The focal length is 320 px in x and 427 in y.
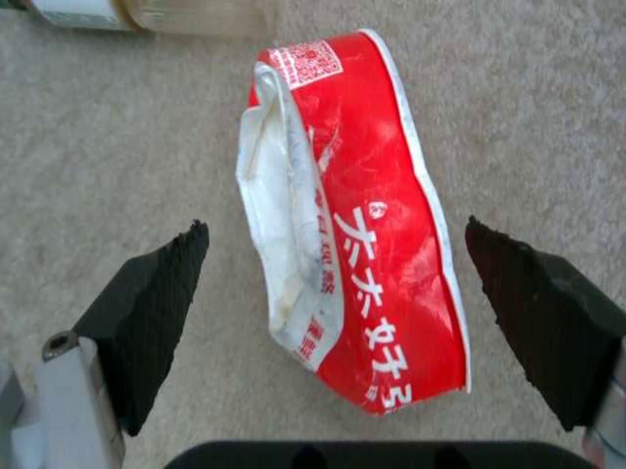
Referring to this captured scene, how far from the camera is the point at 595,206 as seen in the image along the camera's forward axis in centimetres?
19.4

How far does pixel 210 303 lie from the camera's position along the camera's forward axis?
0.600 ft

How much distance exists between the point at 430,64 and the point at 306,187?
132mm

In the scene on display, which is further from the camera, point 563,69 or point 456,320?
point 563,69

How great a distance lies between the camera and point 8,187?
19.1cm

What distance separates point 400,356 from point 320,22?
6.45 inches

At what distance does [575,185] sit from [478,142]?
6.3cm

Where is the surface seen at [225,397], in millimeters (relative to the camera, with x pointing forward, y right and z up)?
(176, -49, -69)

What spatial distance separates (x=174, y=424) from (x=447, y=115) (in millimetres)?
213

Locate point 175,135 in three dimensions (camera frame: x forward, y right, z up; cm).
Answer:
(19.7, -8.6, 4.6)

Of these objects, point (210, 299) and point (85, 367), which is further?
point (210, 299)

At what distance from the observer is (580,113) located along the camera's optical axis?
0.203m

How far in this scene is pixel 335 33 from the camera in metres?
0.208

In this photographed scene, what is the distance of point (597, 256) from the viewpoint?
190 mm

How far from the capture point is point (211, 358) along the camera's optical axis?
0.586 ft

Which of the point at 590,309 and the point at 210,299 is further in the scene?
the point at 210,299

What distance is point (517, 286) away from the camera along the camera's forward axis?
9.8 centimetres
